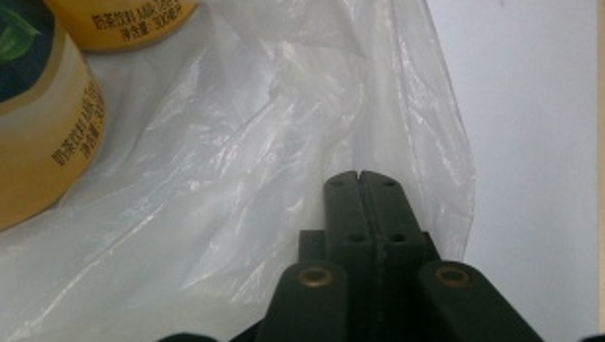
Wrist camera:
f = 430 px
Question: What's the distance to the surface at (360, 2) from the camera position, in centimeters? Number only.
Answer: 13.0

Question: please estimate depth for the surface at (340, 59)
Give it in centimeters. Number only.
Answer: 12.1

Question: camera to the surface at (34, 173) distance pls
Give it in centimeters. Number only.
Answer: 9.8

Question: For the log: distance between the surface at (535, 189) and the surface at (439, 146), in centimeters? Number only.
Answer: 3.8

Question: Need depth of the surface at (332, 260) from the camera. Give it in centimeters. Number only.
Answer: 7.9

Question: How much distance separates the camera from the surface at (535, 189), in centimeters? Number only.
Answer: 12.3

